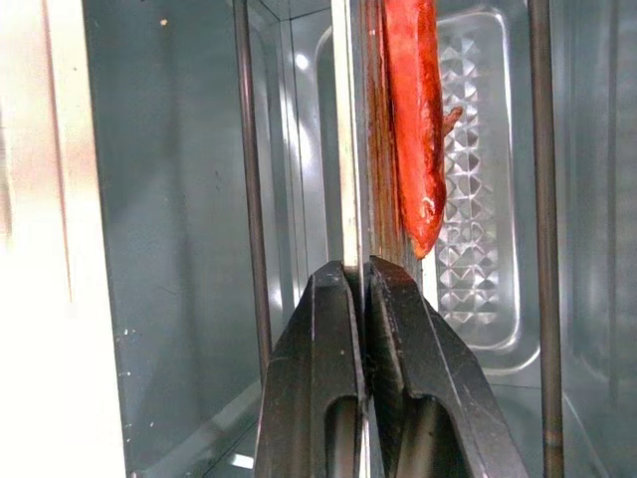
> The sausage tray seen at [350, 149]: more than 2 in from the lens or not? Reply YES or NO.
YES
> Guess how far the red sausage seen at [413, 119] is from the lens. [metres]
It's roughly 0.130 m from the lens.
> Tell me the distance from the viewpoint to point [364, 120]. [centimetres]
Somewhere near 9.5 cm.
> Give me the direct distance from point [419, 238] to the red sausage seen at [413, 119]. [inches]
1.6 in
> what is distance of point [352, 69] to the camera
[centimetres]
8.7 cm from the camera.
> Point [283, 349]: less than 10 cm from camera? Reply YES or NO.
YES
